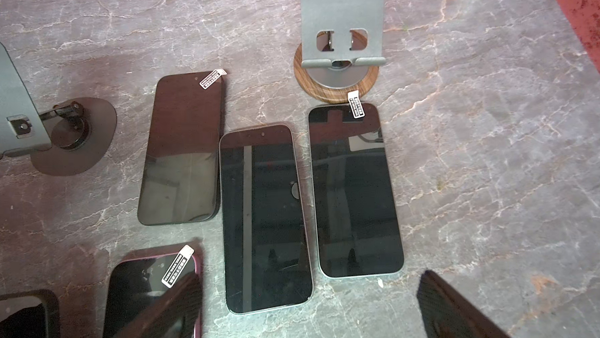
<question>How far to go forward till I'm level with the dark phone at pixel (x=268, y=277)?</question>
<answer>6.1 cm</answer>
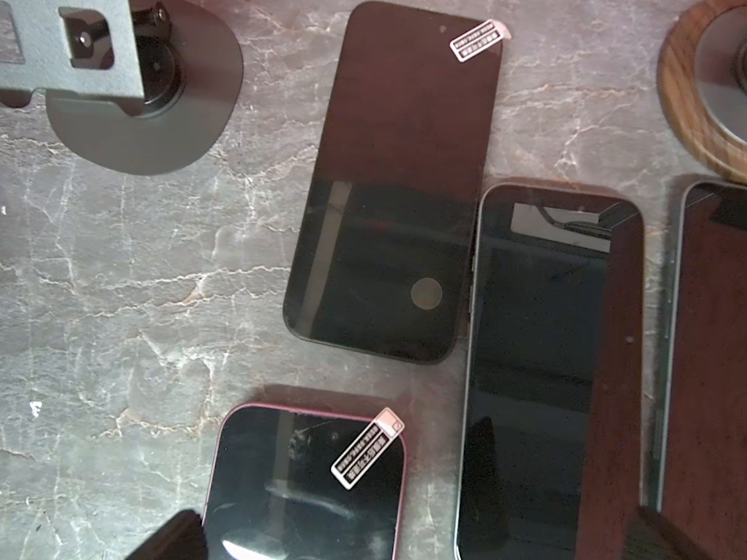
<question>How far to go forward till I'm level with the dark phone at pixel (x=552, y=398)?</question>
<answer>7.3 cm</answer>
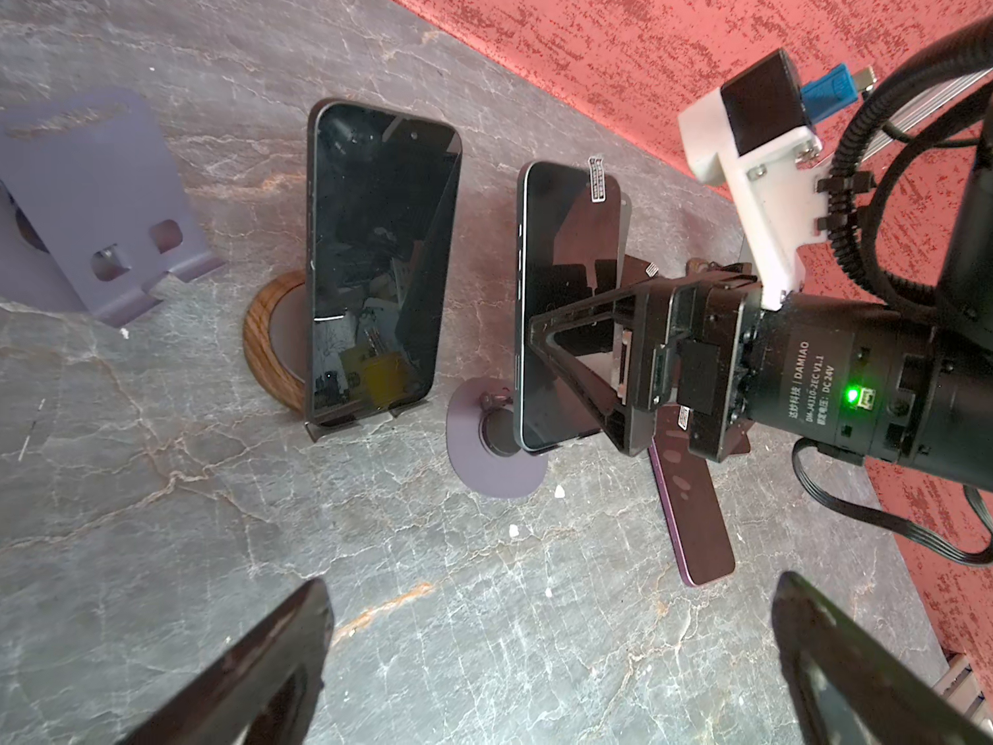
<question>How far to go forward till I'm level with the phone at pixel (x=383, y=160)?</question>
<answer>15.0 cm</answer>
